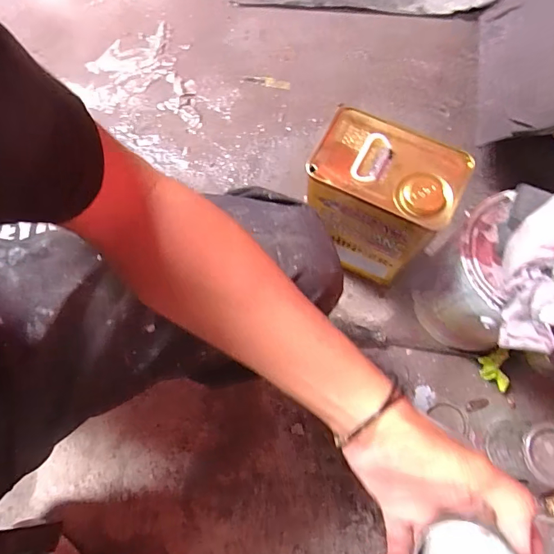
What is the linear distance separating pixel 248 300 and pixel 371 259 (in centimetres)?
33.7

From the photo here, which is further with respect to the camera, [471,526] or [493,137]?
[493,137]

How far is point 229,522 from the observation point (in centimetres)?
57.5

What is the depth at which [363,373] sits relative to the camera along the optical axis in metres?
0.29

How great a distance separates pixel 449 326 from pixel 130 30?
825 mm

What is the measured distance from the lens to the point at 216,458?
605mm

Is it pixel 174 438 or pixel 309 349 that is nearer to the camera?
pixel 309 349

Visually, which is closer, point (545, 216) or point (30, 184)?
point (30, 184)

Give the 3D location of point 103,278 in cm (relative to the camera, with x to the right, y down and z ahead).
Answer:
(-13.7, 0.2, 32.8)

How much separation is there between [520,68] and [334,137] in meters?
0.37

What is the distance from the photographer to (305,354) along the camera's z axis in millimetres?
285

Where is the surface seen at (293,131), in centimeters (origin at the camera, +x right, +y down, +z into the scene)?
(3.0, -26.3, 75.4)

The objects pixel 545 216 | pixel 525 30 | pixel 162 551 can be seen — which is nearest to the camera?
pixel 545 216

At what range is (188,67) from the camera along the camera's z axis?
0.81 meters

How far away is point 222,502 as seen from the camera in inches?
22.91

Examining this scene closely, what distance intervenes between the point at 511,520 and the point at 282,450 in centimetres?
37.7

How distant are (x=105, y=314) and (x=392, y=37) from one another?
74.5cm

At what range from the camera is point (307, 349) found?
0.929ft

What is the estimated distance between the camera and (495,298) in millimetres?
445

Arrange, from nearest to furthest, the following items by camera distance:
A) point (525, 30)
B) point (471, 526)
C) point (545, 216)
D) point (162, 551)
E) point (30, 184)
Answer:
point (30, 184) < point (471, 526) < point (545, 216) < point (162, 551) < point (525, 30)

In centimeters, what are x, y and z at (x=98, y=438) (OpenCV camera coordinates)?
(-26.6, 24.0, 61.8)

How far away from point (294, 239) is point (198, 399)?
0.37m

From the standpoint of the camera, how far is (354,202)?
0.46 meters
